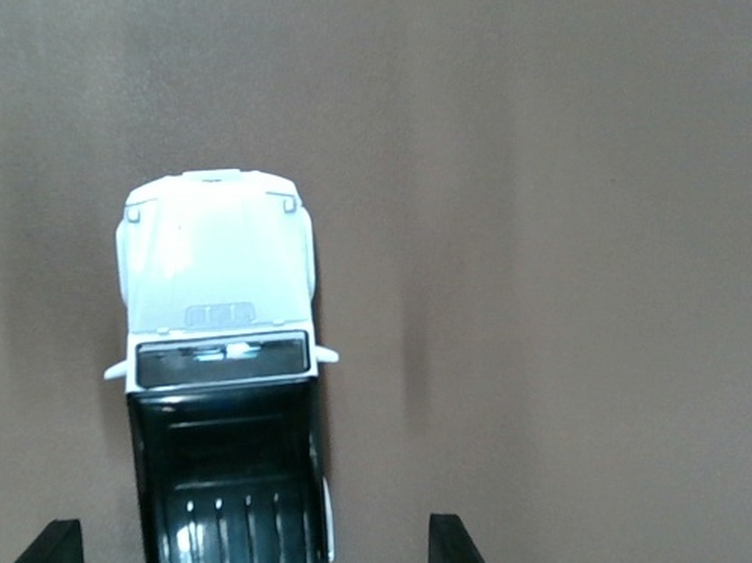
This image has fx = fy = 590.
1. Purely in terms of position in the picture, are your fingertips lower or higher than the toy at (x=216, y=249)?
lower
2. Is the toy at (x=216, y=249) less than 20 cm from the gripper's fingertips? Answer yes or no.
yes
